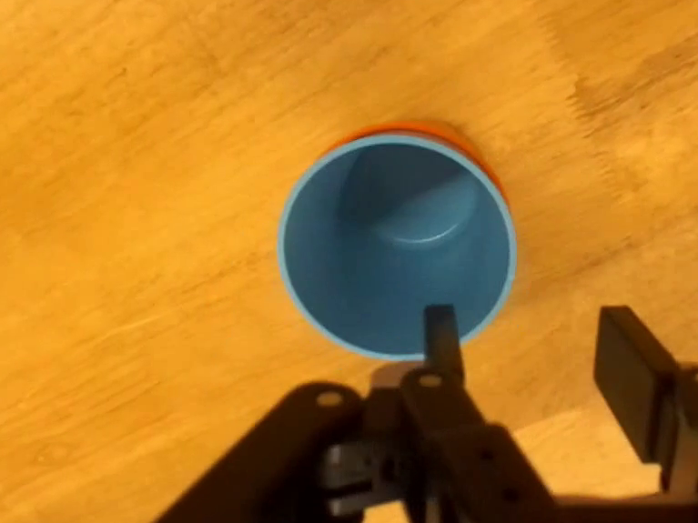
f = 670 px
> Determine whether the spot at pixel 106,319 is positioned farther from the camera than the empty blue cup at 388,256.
Yes.
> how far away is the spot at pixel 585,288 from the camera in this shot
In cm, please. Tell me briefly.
Looking through the camera, the spot at pixel 585,288 is about 30.7cm away.
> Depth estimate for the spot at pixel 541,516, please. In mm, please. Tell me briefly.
Seen from the camera, the spot at pixel 541,516 lies at a depth of 80mm.
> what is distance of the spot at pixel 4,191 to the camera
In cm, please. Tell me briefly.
The distance between the lens and the spot at pixel 4,191 is 34.2cm.
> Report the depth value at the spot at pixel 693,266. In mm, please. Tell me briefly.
From the viewpoint of this photo, the spot at pixel 693,266 is 294mm away.
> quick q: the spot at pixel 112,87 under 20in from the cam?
Yes.
